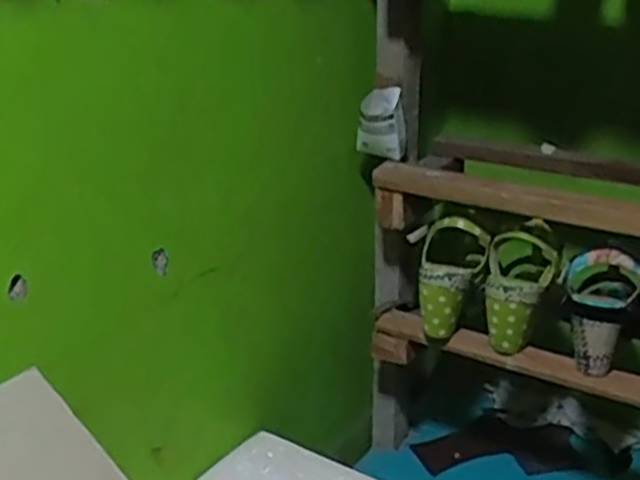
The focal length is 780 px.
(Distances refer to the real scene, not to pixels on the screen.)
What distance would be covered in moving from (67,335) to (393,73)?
18.90 inches

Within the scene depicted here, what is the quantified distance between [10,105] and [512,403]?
91.1 centimetres

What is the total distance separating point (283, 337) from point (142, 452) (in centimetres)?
28.0

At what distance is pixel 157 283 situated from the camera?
74.9cm

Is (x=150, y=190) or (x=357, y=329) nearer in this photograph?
(x=150, y=190)

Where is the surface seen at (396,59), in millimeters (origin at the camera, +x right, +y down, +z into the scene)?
(92, -217, 926)

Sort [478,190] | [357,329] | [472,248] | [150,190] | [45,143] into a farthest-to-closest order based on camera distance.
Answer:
1. [357,329]
2. [472,248]
3. [478,190]
4. [150,190]
5. [45,143]

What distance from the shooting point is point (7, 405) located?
60.4 cm

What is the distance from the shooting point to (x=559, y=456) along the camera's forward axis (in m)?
1.143

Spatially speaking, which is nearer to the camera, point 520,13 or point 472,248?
point 472,248

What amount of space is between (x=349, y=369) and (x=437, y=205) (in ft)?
1.085

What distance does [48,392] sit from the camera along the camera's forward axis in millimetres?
629

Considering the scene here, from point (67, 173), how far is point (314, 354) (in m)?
0.501

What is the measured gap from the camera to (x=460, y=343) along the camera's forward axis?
93.3 cm

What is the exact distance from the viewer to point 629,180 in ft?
3.021

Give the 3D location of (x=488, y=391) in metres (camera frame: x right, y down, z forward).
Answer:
(0.276, 0.248, 1.258)

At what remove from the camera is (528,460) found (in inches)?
43.29

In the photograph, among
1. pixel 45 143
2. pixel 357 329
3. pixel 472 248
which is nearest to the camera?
pixel 45 143

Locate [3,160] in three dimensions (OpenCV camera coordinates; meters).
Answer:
(-0.242, -0.061, 0.606)

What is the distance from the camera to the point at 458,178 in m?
0.873

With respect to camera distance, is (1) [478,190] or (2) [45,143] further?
(1) [478,190]

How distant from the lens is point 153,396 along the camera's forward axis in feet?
2.546

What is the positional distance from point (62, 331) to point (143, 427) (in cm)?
14.7
